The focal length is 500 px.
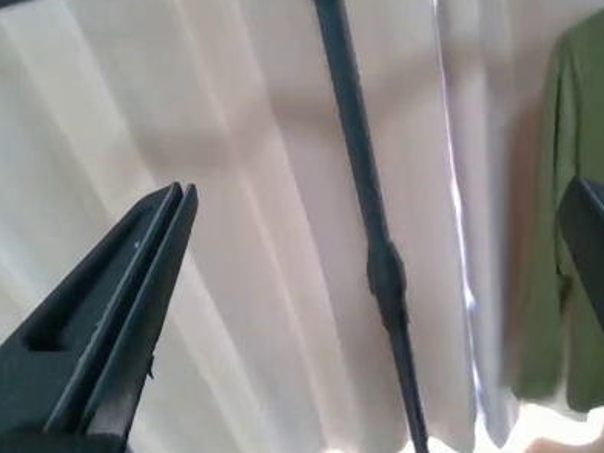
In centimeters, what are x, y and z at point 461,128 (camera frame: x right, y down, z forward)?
(20.9, -13.0, 65.0)

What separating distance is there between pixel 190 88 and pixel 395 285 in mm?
351

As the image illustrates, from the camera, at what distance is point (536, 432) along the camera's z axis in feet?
3.330

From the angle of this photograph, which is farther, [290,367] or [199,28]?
[290,367]

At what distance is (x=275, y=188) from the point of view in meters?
0.704

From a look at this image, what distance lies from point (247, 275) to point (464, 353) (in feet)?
1.382

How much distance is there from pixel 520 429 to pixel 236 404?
0.580m

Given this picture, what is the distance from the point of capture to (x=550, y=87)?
0.603m

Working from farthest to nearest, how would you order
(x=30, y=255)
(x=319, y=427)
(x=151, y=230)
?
(x=319, y=427)
(x=30, y=255)
(x=151, y=230)

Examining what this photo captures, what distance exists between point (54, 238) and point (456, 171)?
1.976 ft

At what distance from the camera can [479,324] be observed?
33.55 inches

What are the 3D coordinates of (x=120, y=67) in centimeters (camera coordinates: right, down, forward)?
(-22.3, -19.6, 62.7)

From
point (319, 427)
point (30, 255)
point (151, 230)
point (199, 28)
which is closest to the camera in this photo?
point (151, 230)

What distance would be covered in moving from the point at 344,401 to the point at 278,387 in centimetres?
13.0

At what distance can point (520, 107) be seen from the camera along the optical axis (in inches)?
24.79

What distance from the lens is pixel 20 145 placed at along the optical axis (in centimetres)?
70.4

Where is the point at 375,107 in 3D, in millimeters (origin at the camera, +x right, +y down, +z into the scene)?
(92, -153, 634)

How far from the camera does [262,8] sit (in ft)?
1.861

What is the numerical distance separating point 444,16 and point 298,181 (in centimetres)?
28.2

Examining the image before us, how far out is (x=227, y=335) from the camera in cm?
88.8

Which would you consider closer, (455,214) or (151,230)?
(151,230)

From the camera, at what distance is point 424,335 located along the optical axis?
857 millimetres
